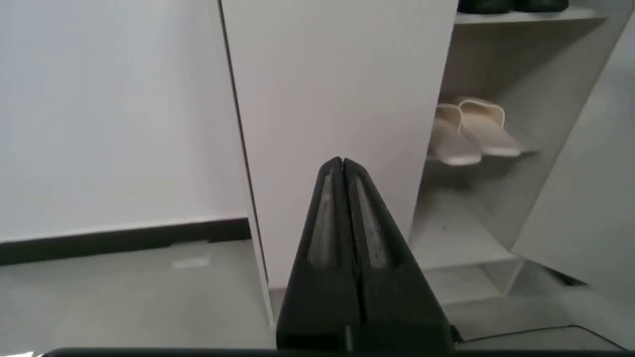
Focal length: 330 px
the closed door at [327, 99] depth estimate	0.38 meters
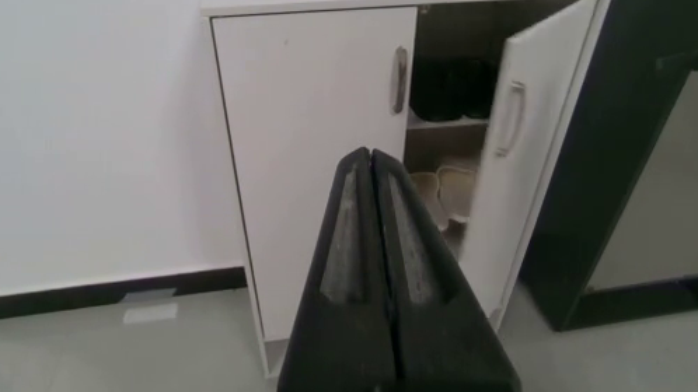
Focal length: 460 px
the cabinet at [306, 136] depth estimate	0.61 meters
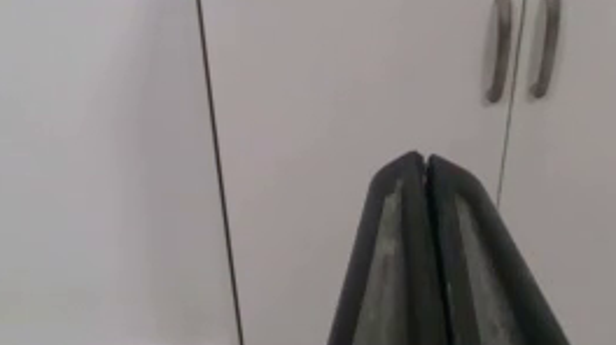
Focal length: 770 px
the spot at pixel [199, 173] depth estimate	0.91 meters
